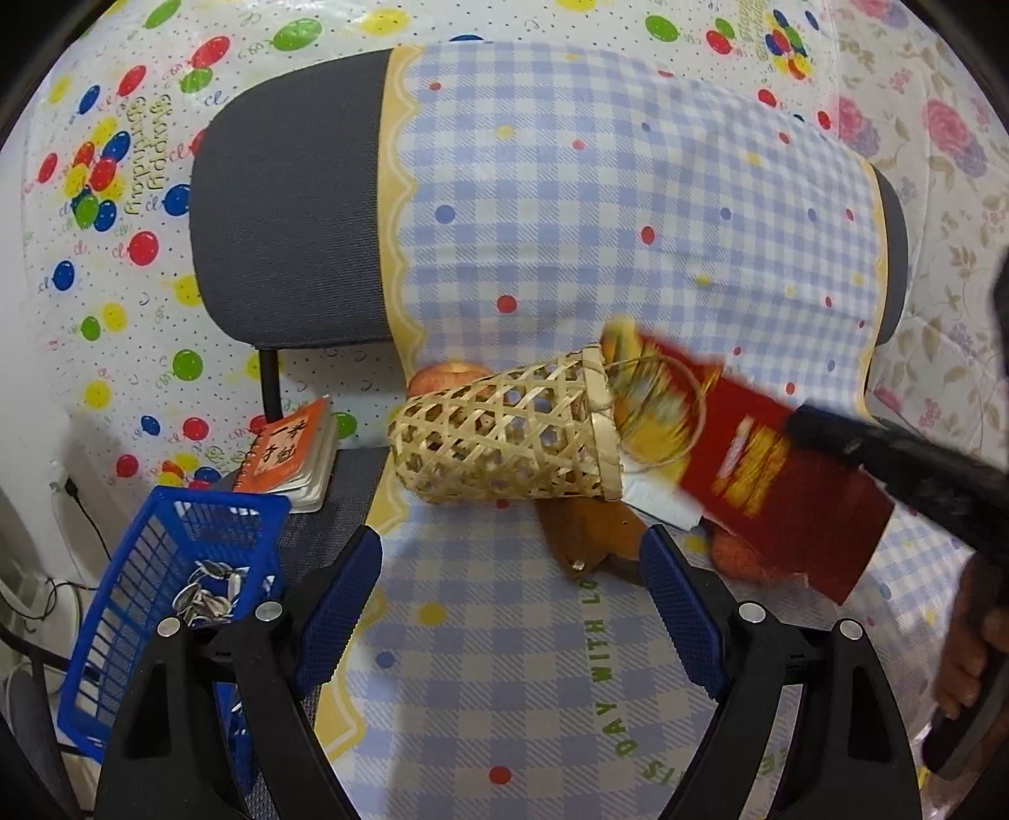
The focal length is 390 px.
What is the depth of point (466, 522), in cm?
24.5
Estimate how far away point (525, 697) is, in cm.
14.9
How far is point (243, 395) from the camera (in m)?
0.415
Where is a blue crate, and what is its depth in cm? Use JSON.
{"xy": [180, 528], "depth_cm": 17.1}
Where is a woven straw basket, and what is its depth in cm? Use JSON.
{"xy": [534, 431], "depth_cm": 19.6}
